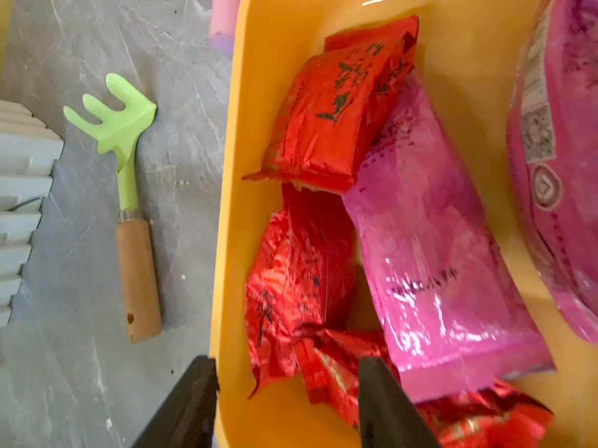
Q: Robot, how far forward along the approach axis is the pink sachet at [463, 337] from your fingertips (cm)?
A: 2.5 centimeters more.
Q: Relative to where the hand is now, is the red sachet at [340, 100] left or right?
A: Right.
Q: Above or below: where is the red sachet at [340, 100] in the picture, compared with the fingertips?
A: The red sachet at [340, 100] appears above the fingertips in the picture.
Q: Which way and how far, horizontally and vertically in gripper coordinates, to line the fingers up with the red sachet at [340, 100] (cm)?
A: Move 2.4 centimeters to the right and 5.0 centimeters up.
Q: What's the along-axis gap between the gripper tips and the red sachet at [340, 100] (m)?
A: 0.080 meters in the pointing direction.
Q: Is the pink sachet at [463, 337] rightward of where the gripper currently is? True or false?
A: true
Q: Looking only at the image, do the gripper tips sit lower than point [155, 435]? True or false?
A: False.
